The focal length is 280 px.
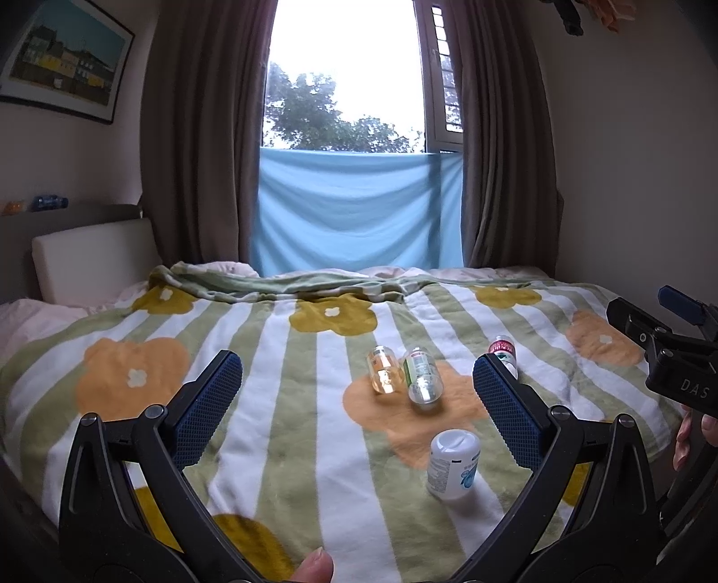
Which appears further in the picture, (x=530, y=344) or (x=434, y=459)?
(x=530, y=344)

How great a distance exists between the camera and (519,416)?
6.9cm

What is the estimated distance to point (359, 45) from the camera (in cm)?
112.8

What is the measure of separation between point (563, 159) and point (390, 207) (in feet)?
3.391

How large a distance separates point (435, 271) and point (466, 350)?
685 millimetres

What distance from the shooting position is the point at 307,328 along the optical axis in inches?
28.08

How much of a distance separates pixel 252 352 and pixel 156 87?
1.327 m

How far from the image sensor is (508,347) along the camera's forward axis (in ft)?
1.600

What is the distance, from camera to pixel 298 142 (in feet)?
4.097

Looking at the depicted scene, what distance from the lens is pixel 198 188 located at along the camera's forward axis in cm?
99.3

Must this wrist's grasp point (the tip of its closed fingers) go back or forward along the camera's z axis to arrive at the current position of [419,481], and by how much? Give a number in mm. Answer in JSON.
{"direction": "forward", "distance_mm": 148}

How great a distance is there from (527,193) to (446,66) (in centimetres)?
86.1

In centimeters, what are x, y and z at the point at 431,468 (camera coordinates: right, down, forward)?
(8.7, 22.3, 25.9)

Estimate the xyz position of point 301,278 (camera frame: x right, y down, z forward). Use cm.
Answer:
(-19.8, 0.3, 97.0)

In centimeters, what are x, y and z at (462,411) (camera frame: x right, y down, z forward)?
(17.6, 22.4, 40.1)

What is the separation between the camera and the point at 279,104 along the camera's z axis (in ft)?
3.848

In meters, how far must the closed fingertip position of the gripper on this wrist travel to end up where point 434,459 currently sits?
0.230

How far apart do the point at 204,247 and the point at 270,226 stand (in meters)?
0.343

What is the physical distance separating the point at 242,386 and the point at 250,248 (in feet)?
2.929

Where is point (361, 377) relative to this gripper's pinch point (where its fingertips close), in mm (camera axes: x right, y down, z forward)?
(9, 164, 395)

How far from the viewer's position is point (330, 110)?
1229 mm

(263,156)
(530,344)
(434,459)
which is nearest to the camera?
(434,459)

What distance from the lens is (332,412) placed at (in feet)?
1.395

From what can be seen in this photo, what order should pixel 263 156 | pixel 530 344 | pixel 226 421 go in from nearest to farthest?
pixel 226 421, pixel 530 344, pixel 263 156

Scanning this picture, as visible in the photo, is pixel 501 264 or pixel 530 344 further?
pixel 501 264

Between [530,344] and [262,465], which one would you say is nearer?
[262,465]

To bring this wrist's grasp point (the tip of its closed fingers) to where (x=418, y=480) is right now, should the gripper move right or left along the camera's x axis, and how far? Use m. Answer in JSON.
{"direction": "right", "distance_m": 0.078}
